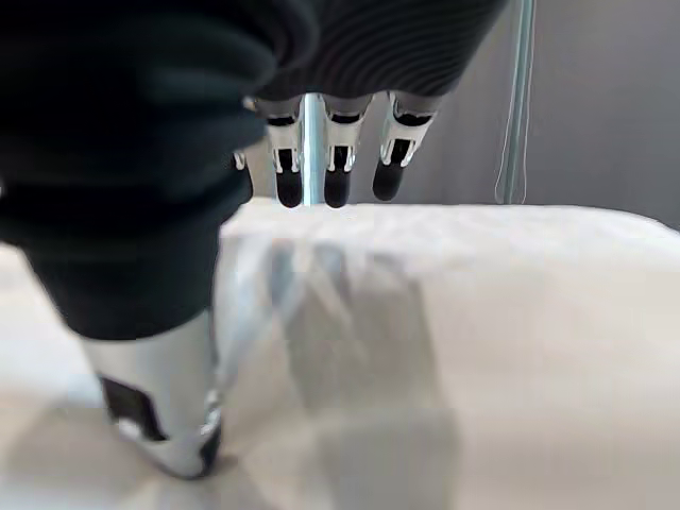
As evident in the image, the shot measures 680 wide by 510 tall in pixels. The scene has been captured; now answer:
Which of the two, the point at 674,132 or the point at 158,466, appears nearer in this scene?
the point at 158,466

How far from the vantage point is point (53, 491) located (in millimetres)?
129

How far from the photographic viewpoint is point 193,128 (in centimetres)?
6.4

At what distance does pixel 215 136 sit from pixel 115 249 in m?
0.03

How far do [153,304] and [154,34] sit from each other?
0.172 feet

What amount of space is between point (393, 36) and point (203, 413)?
12.7 cm

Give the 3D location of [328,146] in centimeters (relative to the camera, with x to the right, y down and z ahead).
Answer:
(-0.2, -7.1, 18.4)

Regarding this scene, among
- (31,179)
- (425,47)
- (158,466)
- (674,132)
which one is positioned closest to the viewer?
(31,179)

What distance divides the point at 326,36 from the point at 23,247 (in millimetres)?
75

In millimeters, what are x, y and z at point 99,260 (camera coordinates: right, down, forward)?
(-47, -3, 67)

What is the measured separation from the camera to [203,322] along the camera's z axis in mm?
99

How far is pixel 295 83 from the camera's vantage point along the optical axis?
82mm

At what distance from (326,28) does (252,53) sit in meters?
0.02

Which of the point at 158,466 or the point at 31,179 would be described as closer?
the point at 31,179

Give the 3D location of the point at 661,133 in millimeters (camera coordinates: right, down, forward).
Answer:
(716, -307, 718)

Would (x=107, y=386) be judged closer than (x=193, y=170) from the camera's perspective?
No

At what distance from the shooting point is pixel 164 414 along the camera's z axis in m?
0.11

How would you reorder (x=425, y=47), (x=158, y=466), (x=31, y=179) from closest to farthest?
(x=31, y=179), (x=425, y=47), (x=158, y=466)

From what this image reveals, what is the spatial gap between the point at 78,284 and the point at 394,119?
0.459 feet

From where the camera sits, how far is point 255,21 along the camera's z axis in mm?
61

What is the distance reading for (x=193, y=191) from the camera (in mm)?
70

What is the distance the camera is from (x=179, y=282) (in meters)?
0.08

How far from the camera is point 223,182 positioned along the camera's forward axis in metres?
0.07
